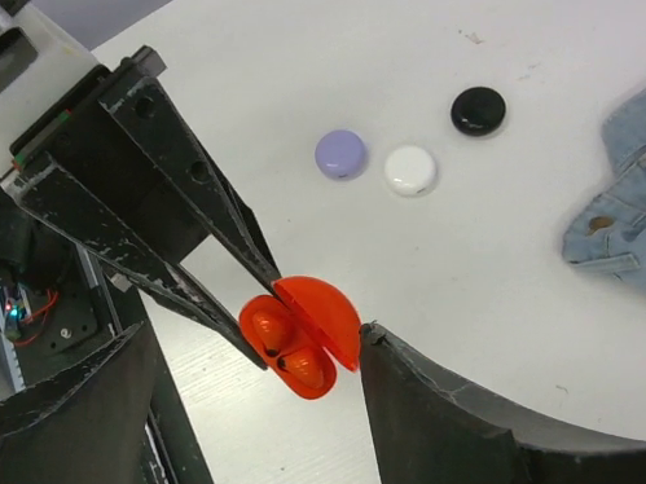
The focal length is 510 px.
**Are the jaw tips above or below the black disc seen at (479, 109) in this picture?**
below

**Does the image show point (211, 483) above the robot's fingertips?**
no

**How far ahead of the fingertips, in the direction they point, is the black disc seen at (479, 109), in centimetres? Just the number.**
34.0

